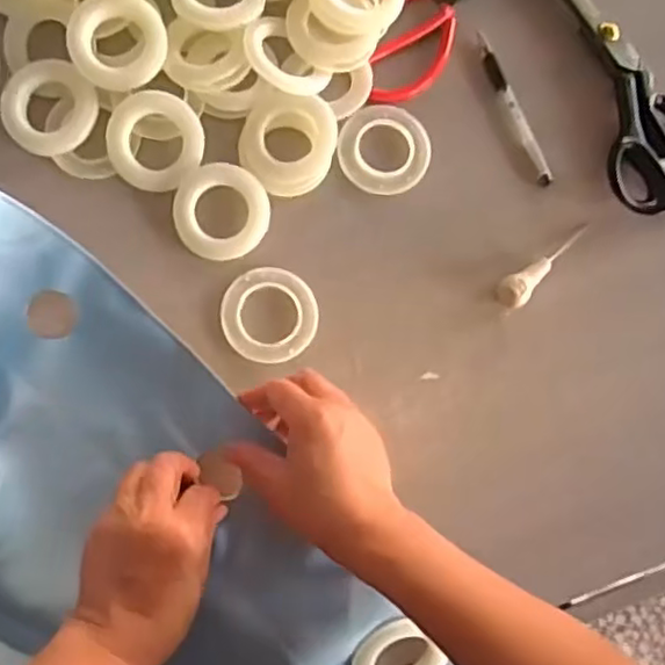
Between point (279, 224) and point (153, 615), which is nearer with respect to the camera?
point (153, 615)

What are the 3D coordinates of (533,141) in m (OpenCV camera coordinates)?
(0.156, -0.149, 0.600)

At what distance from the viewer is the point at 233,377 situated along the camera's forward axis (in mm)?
536

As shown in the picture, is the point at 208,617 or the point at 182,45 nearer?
the point at 208,617

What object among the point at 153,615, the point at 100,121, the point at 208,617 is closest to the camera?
the point at 153,615

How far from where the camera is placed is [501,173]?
0.595m

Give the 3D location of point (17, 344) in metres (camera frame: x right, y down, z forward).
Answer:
(-0.226, 0.009, 0.526)

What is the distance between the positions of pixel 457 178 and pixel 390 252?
0.080 meters

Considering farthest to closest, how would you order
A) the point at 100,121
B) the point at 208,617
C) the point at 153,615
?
the point at 100,121 → the point at 208,617 → the point at 153,615

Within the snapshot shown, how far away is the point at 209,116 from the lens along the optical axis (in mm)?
571

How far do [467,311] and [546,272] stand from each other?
6.6 centimetres

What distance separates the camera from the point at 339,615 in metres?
0.481

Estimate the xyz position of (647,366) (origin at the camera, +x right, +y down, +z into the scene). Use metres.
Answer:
(0.242, 0.027, 0.589)

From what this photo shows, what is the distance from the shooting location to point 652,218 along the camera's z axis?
0.595 metres

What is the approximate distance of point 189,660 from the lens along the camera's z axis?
49.1cm

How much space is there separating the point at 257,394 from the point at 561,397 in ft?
0.802

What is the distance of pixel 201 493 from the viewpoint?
0.465 metres

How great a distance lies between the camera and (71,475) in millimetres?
521

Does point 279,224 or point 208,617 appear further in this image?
point 279,224

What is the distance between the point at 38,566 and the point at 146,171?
0.293m

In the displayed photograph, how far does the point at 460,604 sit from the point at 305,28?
1.380 ft

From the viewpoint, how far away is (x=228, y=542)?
1.678ft

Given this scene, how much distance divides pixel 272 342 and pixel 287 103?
176 millimetres
